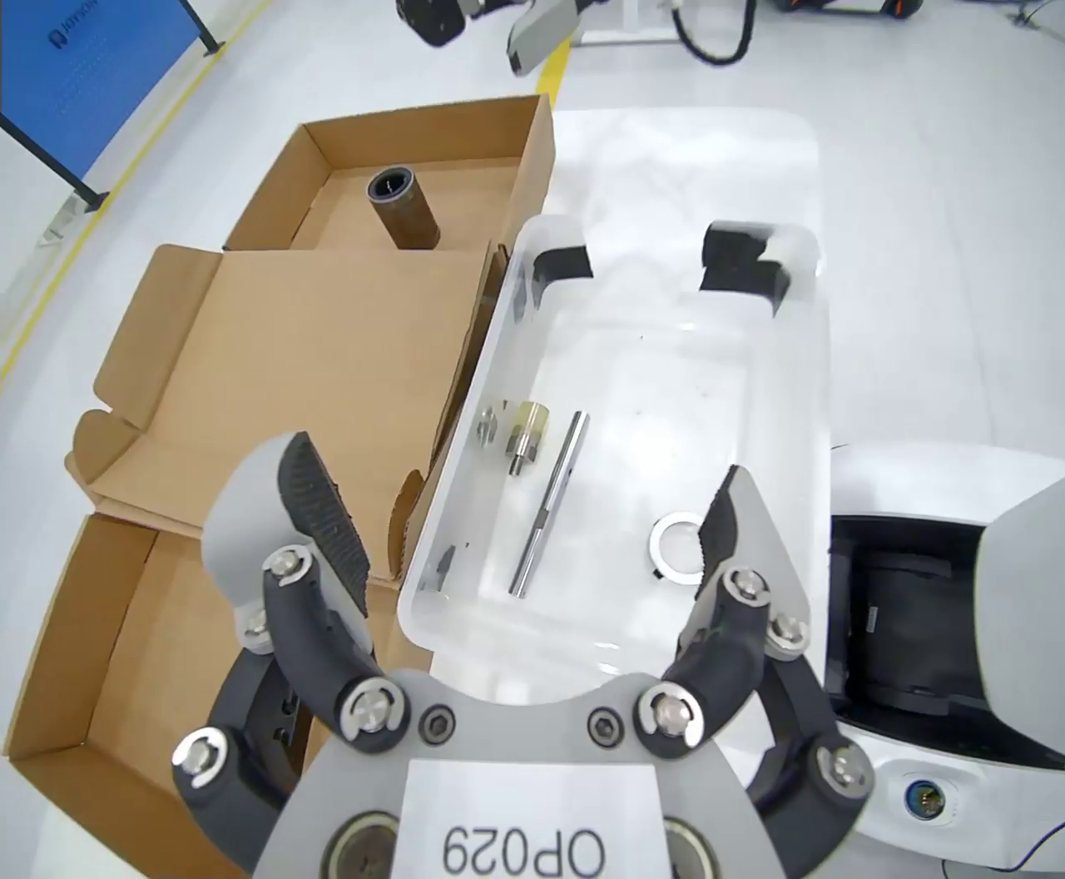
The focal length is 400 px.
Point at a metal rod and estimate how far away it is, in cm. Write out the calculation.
Location: (575, 438)
Edge pixels: (516, 597), (583, 412)
Apparent size = sqrt((583 - 516)^2 + (597 - 412)^2) = 197 px
Physical size ≈ 15.3 cm
Distance from the camera = focal length * physical size / apparent size = 400 * 15.3 / 197 = 31.1 cm
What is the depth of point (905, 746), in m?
0.436
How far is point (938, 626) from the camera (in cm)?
51.9
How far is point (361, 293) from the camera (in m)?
0.351
